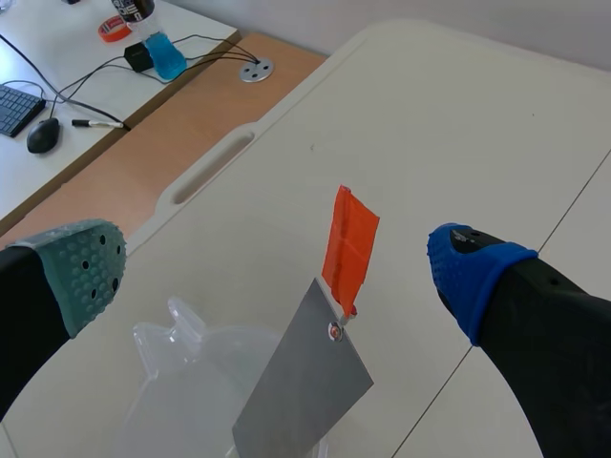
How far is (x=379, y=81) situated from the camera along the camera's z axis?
378mm

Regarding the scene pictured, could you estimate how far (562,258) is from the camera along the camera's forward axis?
255 mm

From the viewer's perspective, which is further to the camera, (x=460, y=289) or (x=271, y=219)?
(x=271, y=219)

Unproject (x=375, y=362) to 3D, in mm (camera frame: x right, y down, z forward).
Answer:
(43, 90, 247)

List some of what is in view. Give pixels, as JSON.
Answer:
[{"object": "orange handle", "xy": [350, 248]}, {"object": "plate", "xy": [305, 385]}, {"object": "beaker", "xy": [177, 382]}]

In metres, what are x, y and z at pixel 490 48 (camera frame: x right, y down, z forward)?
(0.180, -0.179, 0.369)

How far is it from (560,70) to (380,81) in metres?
0.163

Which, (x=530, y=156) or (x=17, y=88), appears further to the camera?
(x=17, y=88)

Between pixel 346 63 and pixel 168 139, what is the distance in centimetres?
46.4

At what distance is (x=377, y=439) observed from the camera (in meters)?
0.224

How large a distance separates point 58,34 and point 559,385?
1.382m

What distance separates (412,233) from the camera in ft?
0.945

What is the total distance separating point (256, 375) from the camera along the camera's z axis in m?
0.257

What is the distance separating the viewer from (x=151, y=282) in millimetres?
309

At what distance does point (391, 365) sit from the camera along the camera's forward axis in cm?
24.4

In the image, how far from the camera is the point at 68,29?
106.4cm

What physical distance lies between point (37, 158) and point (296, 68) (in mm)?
579

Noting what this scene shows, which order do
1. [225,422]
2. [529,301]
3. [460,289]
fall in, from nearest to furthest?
[529,301] → [460,289] → [225,422]
